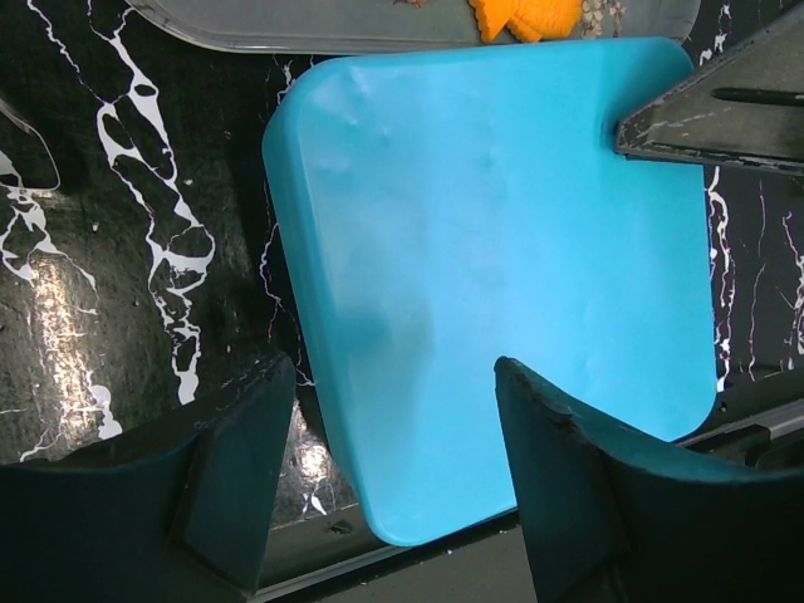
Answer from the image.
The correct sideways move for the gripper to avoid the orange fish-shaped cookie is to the left.
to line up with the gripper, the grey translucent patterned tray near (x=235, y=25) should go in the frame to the right.
